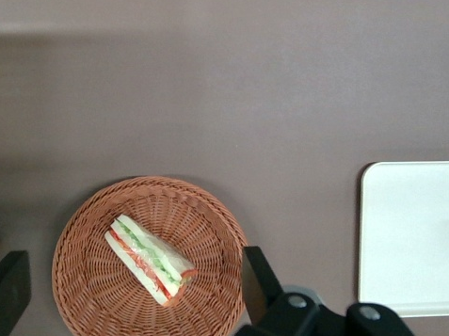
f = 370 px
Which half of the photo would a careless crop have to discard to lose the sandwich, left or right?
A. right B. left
B

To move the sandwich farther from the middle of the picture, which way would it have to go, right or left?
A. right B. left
B

